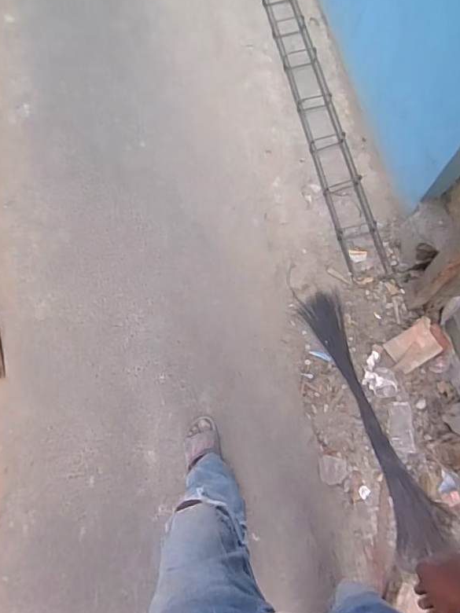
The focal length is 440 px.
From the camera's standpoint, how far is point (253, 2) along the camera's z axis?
2.139m

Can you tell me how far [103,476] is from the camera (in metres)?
1.416

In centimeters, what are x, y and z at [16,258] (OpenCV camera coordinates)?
(-83.2, -18.5, 169.6)

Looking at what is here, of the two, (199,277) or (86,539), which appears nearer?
(86,539)

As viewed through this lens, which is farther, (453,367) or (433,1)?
(453,367)

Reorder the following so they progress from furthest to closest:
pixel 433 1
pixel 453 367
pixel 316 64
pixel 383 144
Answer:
pixel 316 64, pixel 383 144, pixel 453 367, pixel 433 1

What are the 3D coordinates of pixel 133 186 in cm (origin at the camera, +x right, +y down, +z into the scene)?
(-39.3, -48.7, 177.3)

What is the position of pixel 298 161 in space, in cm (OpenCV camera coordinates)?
(28.7, -61.0, 184.2)

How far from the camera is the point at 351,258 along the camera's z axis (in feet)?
5.469

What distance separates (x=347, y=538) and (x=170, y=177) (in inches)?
57.18

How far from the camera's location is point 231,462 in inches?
55.61

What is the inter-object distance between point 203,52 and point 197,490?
6.269 feet

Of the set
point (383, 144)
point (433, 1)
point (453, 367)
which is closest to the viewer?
point (433, 1)

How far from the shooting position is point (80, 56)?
1.995m

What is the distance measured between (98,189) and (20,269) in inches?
17.20

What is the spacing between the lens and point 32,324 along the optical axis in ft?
5.268

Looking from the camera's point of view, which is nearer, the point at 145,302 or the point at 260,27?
the point at 145,302

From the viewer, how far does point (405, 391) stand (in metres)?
1.525

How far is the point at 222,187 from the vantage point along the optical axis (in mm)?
1770

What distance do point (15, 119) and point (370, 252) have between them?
64.41 inches

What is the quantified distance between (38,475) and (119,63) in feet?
5.804

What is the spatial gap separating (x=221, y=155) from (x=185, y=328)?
75.8 centimetres

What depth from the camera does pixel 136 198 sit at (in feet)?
5.752
